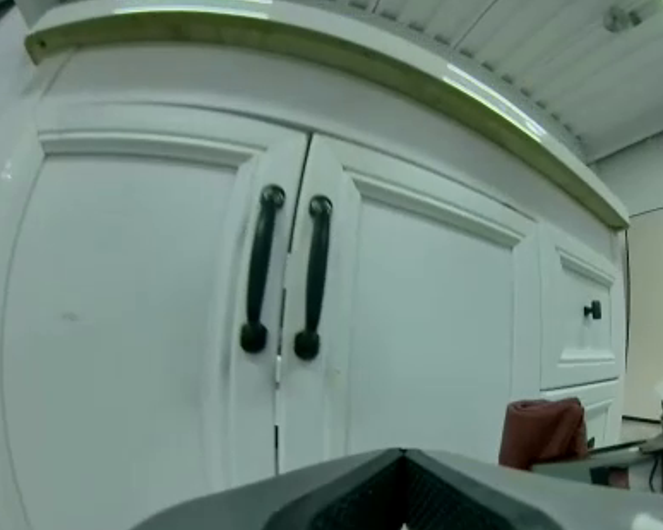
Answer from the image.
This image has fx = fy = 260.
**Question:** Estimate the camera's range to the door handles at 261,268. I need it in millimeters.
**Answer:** 170 mm

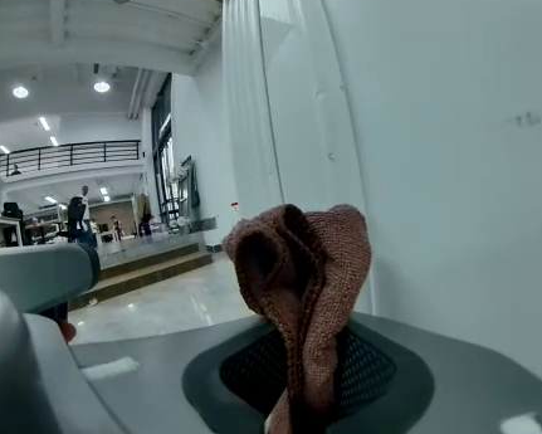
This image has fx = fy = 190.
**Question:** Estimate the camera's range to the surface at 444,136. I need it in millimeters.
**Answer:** 54 mm

